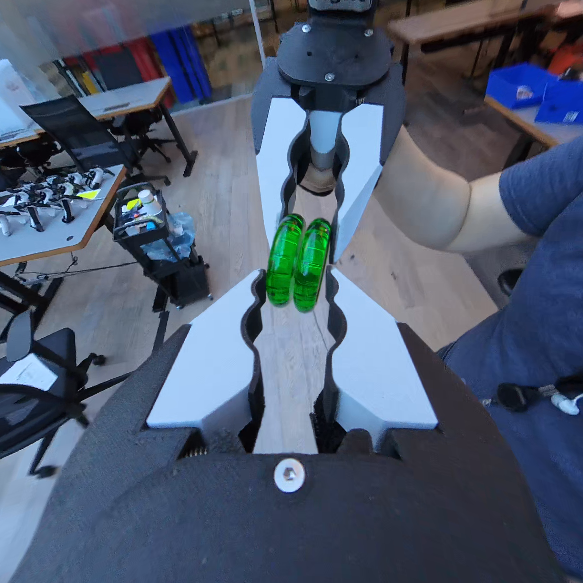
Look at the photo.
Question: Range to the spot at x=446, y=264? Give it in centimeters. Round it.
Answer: 172 cm.

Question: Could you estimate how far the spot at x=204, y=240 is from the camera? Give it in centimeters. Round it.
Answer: It's about 231 cm away.

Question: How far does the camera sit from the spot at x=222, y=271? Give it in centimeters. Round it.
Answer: The depth is 205 cm.

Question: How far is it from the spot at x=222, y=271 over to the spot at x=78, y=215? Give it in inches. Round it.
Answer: I get 35 in.

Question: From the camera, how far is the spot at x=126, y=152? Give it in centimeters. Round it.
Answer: Depth: 248 cm.

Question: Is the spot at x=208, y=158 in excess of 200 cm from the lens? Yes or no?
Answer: Yes.

